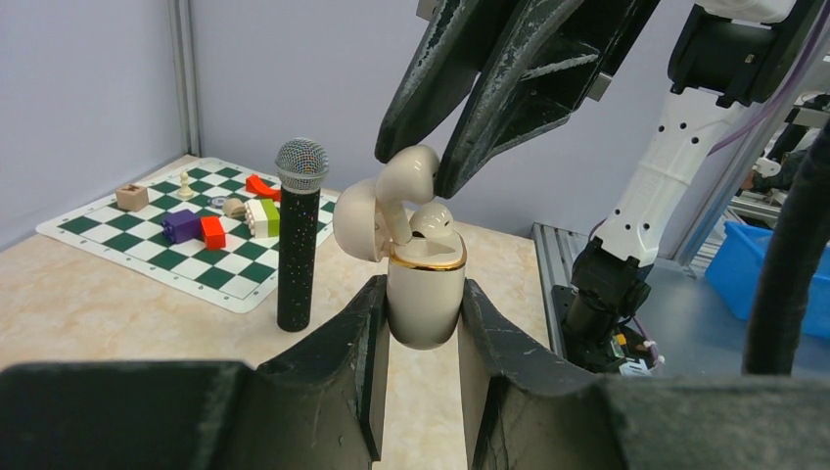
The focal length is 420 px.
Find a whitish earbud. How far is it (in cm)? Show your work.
Pixel: (407, 175)
Endpoints: (378, 175), (426, 203)
Apparent span = sqrt((426 - 378)**2 + (203 - 175)**2) = 56 px
Physical span ~ 1.4 cm
Distance from the camera = focal length * physical span / apparent span = 420 * 1.4 / 56 = 10.5 cm
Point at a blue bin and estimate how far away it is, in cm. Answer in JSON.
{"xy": [733, 273], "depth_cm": 73.2}
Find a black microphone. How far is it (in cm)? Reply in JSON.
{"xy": [300, 159], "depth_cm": 39.7}
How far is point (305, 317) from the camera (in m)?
0.50
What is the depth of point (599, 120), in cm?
75.4
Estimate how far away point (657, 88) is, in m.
0.71
